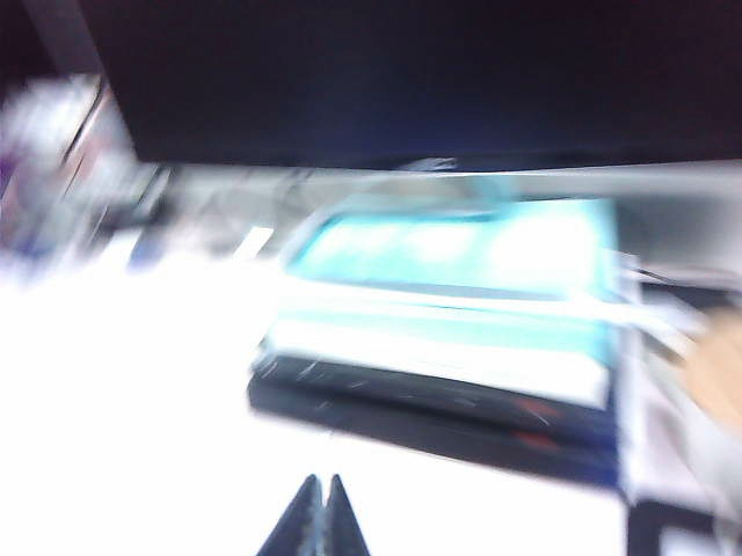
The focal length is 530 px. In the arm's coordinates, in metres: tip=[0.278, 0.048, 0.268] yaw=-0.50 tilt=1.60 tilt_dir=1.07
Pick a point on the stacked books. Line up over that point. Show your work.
Stacked books: pixel (465, 323)
Where the gripper would land: below the picture
Gap right in the picture ≈ 0.046 m
Gap up in the picture ≈ 0.251 m
Picture right, in the arm's axes = (cos(yaw), sin(yaw)) = (cos(-0.50), sin(-0.50)) = (0.878, -0.479)
Picture up, in the arm's axes = (-sin(yaw), cos(yaw)) = (0.479, 0.878)
Move = gap right × picture right + gap up × picture up = 0.046 × (0.878, -0.479) + 0.251 × (0.479, 0.878) = (0.161, 0.198) m
Goal = tip + move = (0.278, 0.048) + (0.161, 0.198) = (0.439, 0.246) m
Distance to move = √(0.161² + 0.198²) = 0.255 m
Lined up before moving (within 0.02 m)? 0.255 ≥ 0.02, so no
